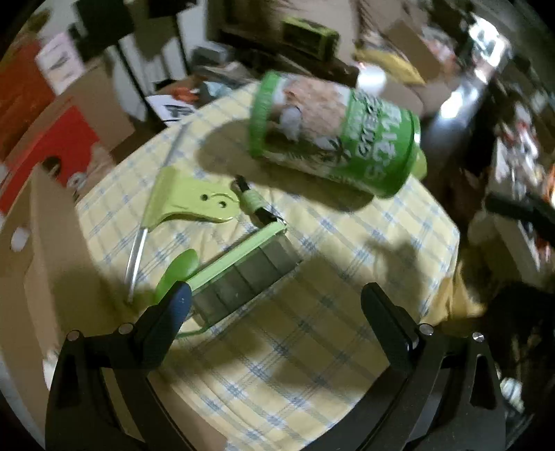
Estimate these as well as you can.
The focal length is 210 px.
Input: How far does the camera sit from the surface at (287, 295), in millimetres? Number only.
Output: 200
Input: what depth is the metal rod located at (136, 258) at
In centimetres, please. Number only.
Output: 19.6
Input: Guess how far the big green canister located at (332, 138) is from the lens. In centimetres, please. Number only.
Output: 17.0
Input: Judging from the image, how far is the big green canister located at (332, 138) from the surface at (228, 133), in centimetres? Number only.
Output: 17.0
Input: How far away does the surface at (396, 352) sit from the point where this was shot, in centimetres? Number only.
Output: 6.5
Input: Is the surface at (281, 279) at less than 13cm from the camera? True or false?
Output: false
